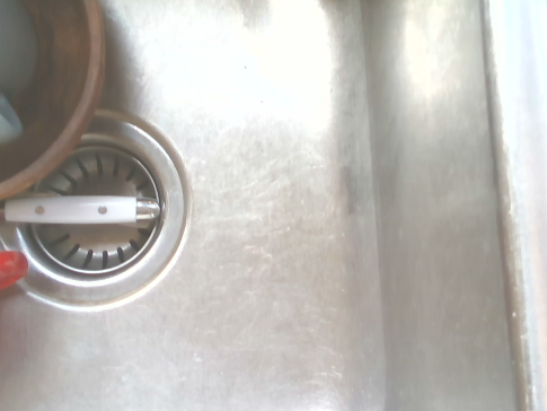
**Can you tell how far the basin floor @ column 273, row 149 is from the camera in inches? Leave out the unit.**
15.7

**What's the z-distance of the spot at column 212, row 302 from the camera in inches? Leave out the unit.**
15.4

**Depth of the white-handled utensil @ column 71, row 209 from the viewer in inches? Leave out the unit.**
15.6

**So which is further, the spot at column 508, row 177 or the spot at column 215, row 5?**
spot at column 215, row 5

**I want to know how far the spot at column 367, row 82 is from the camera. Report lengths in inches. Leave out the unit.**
15.3

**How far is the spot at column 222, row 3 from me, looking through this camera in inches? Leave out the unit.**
15.9

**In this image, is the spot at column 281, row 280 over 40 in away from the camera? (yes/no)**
no

